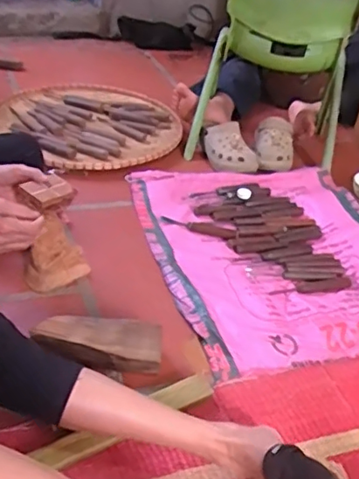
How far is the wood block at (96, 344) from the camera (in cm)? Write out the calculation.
Opposite edges: (30, 336), (161, 345)
Real span ~ 19.9 cm
Apparent span = sqrt((161 - 30)**2 + (345 - 336)**2) = 131 px
Focal length ~ 570 px
Distance from the camera = focal length * real span / apparent span = 570 * 19.9 / 131 = 86.6 cm
